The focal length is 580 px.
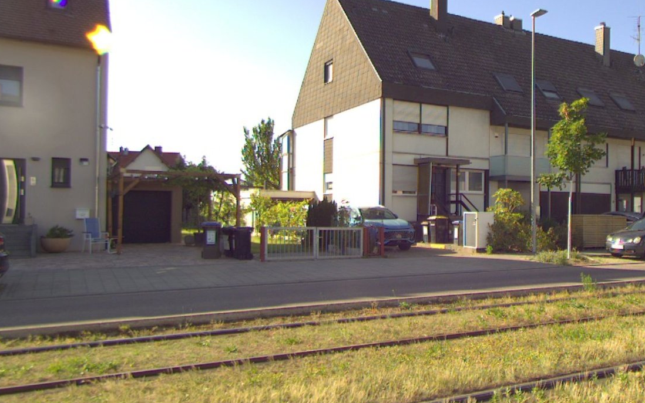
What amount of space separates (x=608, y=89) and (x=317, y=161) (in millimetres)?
17409

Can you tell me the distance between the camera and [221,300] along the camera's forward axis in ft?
32.1

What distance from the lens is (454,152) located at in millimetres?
26742

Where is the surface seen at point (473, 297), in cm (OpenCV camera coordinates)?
(253, 155, 941)

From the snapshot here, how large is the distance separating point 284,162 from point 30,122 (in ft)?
54.2

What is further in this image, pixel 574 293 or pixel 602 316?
pixel 574 293

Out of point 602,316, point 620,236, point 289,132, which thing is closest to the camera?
point 602,316

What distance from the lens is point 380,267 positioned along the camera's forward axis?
1454 cm

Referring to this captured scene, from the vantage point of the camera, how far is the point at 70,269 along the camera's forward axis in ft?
46.3

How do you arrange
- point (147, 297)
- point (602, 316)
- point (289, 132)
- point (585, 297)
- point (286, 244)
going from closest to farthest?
point (602, 316)
point (585, 297)
point (147, 297)
point (286, 244)
point (289, 132)

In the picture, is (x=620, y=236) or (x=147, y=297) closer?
(x=147, y=297)

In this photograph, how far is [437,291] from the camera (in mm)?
9461

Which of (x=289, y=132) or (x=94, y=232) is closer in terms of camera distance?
(x=94, y=232)

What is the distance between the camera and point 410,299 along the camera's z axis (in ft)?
30.2

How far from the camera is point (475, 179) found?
89.8ft

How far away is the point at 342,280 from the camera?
41.2 ft

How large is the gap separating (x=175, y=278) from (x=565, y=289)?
8.06 metres

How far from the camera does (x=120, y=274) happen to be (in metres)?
13.7

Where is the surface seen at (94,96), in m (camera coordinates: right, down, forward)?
(-7.50, -3.38, 20.60)

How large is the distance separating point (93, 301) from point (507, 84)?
23.5 metres

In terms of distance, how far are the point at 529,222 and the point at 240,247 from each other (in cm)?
1049

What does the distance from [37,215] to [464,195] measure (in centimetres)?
1729

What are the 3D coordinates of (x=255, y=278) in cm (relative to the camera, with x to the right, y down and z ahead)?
(-141, 161, 1296)
